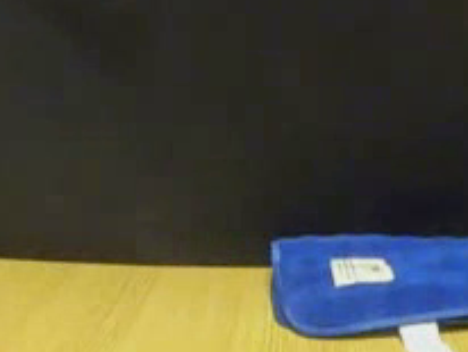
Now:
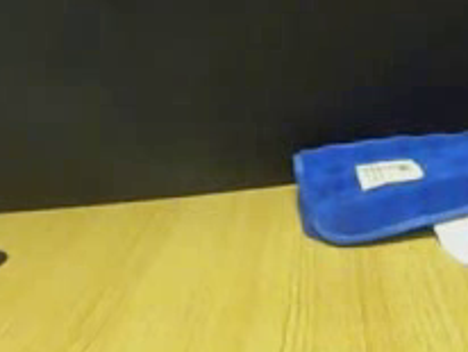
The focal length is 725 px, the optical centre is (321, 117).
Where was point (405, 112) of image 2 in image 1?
[384, 211]
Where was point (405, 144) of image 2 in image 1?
[380, 244]
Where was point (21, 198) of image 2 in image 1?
[4, 247]
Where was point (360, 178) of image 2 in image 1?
[333, 273]
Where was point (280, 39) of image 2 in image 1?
[273, 128]
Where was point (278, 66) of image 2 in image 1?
[267, 153]
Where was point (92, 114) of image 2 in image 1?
[82, 176]
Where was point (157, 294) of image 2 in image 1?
out of view
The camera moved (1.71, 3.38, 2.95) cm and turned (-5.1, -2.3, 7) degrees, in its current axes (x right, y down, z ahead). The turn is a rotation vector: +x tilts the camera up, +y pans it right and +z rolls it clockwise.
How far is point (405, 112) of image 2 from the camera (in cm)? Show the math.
Match in image 1: (384, 211)
Lens distortion: too large to triangulate
Estimated depth ≈ 66.1 cm
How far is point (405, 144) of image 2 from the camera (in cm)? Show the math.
Match in image 1: (380, 244)
Lens distortion: too large to triangulate
Estimated depth ≈ 64.3 cm
